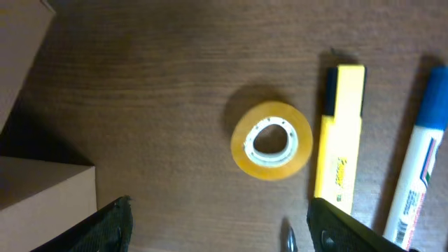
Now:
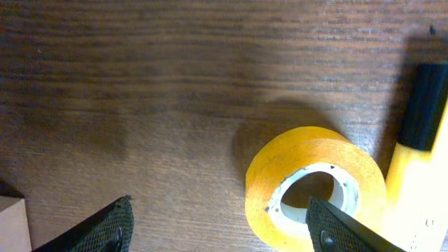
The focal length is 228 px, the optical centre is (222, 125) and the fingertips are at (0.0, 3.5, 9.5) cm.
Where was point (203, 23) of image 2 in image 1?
[204, 52]
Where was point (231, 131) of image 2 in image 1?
[223, 113]
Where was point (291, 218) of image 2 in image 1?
[261, 162]
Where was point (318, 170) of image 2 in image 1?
[275, 123]
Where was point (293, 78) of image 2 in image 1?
[258, 81]
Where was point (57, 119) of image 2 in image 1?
[119, 113]
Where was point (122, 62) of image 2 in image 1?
[158, 77]
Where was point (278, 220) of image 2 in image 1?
[251, 160]
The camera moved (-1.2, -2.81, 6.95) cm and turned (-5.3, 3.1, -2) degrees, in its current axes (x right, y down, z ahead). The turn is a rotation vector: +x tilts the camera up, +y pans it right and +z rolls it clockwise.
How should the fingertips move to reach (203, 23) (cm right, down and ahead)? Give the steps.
Same point in image 1: (204, 52)
Lens distortion: small
With the camera's turn undone = (204, 52) rotated by (5.3, -3.1, 2) degrees = (194, 27)
Parallax in x = 194 - 203 = -9 px, too small to triangulate
Depth by eye ≈ 9.8 cm
Right of the camera = (x - centre x) * depth / focal length = (203 - 222) * 9.8 / 228 = -0.8 cm
Down from the camera = (y - centre y) * depth / focal length = (23 - 125) * 9.8 / 228 = -4.4 cm
Offset = (right, down, depth) - fingertips = (-0.8, -4.4, 9.8) - (0.0, 3.5, 9.5) = (-0.8, -7.9, 0.3) cm
Would closing now pinch that exact spot? no
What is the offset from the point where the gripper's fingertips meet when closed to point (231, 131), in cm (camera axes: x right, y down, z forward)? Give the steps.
Same point in image 1: (223, 113)
Lens distortion: small
With the camera's turn undone = (223, 113) rotated by (5.3, -3.1, 2) degrees = (211, 91)
Parallax in y = 91 - 131 = -40 px
Pixels from centre = 91 - 125 = -34 px
Depth = (focal length * move down - pixels from centre * move ahead) / parallax = (228 * (-2.81) - (-34) * 6.95) / (-40) = (-640.68 - (-236.3)) / (-40) = -404.38 / (-40) = 10.1 cm
Right of the camera = (x - centre x) * depth / focal length = (231 - 222) * 10.1 / 228 = 0.4 cm
Down from the camera = (y - centre y) * depth / focal length = (131 - 125) * 10.1 / 228 = 0.3 cm
Offset = (right, down, depth) - fingertips = (0.4, 0.3, 10.1) - (0.0, 3.5, 9.5) = (0.4, -3.2, 0.6) cm
Would closing now pinch that exact spot? no
